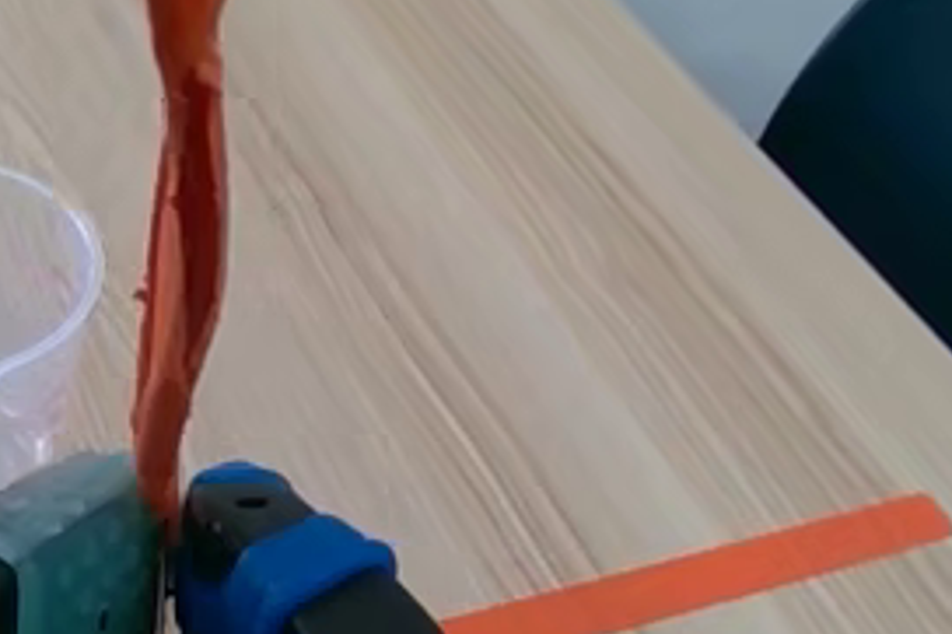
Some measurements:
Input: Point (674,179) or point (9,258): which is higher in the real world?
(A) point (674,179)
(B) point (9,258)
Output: (B) point (9,258)
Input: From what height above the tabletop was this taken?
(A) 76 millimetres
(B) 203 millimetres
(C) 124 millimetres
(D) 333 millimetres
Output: (D) 333 millimetres
